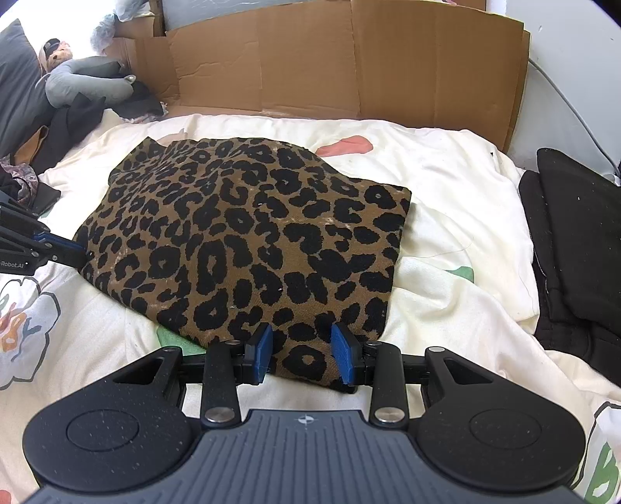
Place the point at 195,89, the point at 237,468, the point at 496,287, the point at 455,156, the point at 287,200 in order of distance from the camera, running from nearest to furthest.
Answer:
1. the point at 237,468
2. the point at 496,287
3. the point at 287,200
4. the point at 455,156
5. the point at 195,89

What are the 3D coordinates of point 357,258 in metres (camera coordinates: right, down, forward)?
(0.034, -0.003, 0.194)

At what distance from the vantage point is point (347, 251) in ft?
0.648

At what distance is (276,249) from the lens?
19.9cm

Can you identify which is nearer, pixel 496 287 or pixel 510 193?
pixel 496 287

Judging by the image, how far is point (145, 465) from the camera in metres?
0.037

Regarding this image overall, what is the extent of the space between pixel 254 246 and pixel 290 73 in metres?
0.426

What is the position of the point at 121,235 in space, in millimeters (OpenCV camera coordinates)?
(-172, -25, 222)

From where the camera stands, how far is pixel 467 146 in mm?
304

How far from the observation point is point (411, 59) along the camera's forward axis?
0.310 meters

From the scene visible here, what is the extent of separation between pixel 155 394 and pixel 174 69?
2.762 feet

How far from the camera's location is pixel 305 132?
0.398 m

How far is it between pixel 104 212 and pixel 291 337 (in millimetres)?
255

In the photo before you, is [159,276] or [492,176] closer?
[159,276]

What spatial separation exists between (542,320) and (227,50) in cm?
69.9

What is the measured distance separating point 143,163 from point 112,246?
0.175 m

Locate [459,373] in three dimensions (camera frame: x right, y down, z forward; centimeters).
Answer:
(4.7, 3.4, 7.4)

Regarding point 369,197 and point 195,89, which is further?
point 195,89

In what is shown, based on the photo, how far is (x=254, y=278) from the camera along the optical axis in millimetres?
184

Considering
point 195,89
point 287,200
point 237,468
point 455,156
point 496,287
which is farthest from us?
point 195,89

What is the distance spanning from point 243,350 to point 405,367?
0.055 m

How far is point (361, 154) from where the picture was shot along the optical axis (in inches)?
13.55

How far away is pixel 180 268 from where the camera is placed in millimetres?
191
